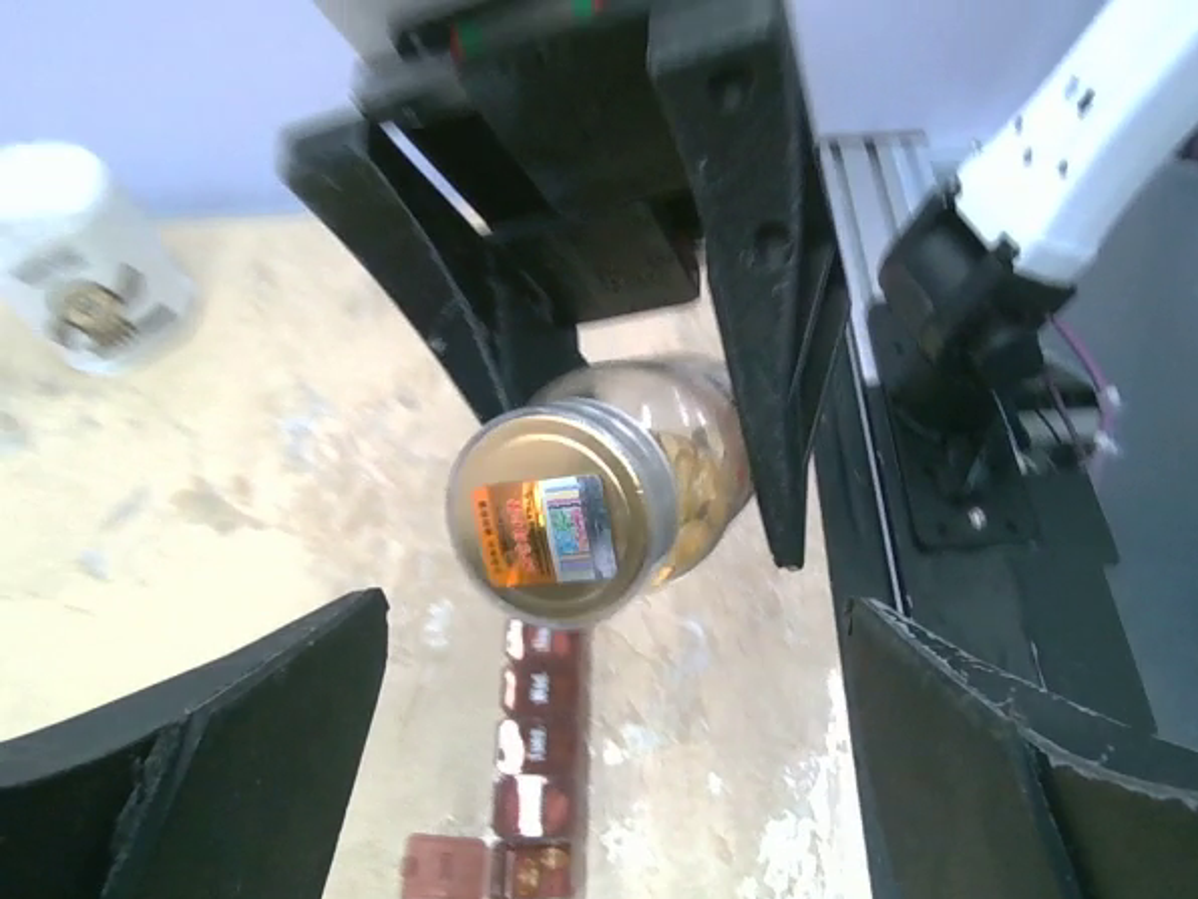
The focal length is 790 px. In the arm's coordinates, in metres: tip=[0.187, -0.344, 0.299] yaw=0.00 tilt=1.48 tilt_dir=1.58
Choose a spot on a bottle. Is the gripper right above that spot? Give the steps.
Bottle: at (591, 493)
Spot straight below the gripper: (697, 887)
Offset right in the picture ≈ 0.000 m
Offset up in the picture ≈ 0.009 m
Picture right, in the arm's axes = (cos(yaw), sin(yaw)) = (cos(0.00), sin(0.00)) = (1.000, 0.000)
Picture up, in the arm's axes = (-sin(yaw), cos(yaw)) = (0.000, 1.000)
Move = offset right × picture right + offset up × picture up = 0.000 × (1.000, 0.000) + 0.009 × (0.000, 1.000) = (0.000, 0.009) m
New position = tip + move = (0.187, -0.344) + (0.000, 0.009) = (0.187, -0.335) m
Distance to move = √(0.000² + 0.009²) = 0.009 m
Lined up (within 0.02 m)? 0.009 < 0.02, so yes
